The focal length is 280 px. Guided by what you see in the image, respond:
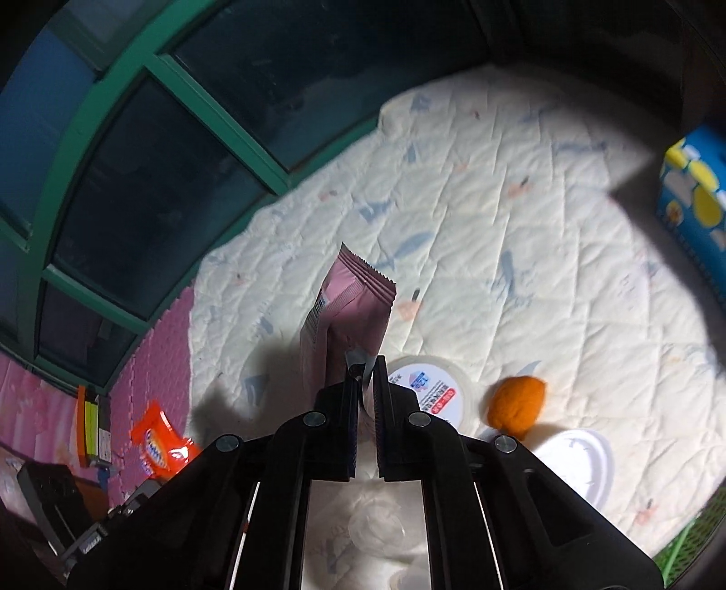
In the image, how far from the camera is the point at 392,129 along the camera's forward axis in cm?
43.6

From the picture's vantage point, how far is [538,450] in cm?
15.2

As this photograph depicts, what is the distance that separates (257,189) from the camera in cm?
53.7

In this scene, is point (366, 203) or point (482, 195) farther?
point (366, 203)

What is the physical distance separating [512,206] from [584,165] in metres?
0.118

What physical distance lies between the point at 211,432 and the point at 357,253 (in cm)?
32.5

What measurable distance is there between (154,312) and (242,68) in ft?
2.222

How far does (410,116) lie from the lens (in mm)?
425

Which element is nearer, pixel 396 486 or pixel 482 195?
pixel 396 486

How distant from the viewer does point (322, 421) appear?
76 mm

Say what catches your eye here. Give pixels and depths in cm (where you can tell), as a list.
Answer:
- pink snack wrapper [350, 309]
- round plastic tub [431, 390]: 20.3 cm
- white round lid [576, 463]: 13.0 cm

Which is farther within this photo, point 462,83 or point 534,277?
point 462,83

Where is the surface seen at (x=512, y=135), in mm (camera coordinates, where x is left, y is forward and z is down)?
(-200, 299, -215)

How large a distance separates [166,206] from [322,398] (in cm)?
60.6

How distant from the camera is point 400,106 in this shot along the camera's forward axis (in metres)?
0.435

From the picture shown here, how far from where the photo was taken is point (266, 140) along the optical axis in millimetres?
464

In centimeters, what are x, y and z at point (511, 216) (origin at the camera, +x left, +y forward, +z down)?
(-15.0, 25.3, -7.9)

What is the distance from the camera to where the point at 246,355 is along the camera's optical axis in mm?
356
